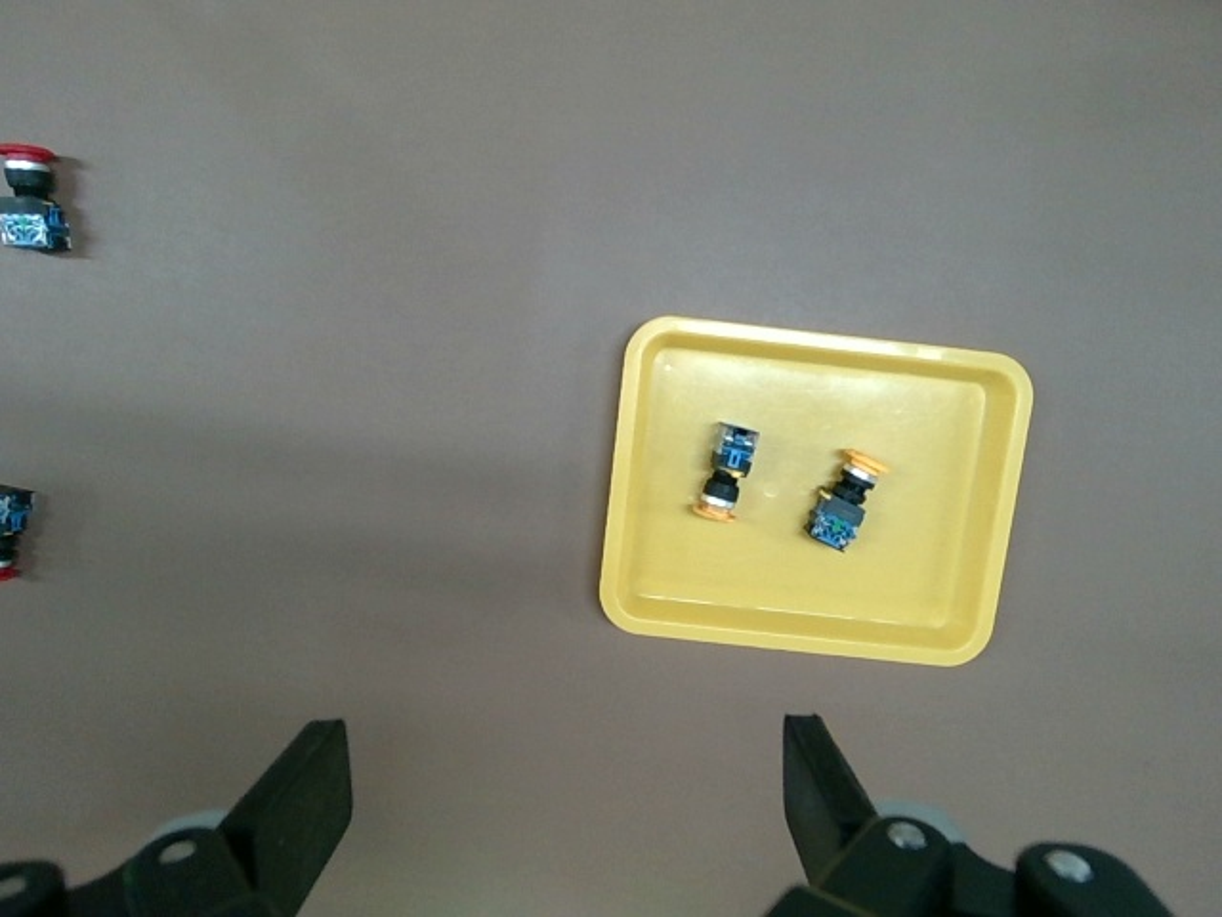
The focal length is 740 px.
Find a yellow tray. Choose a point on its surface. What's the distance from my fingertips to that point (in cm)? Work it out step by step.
Where the fingertips would meet: pixel (566, 730), depth ≈ 16.4 cm
Yellow tray: pixel (940, 411), depth ≈ 62.5 cm
Forward = object depth - fingertip depth = 62.5 - 16.4 = 46.1 cm
Right of the fingertips ≈ 28.6 cm
Down from the fingertips ≈ -10.2 cm
Straight-line distance = sqrt(forward^2 + right^2 + down^2) = sqrt(46.1^2 + 28.6^2 + (-10.2)^2) = 55.2 cm
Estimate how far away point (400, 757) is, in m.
0.665
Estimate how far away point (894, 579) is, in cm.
64.2
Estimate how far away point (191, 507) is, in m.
0.638
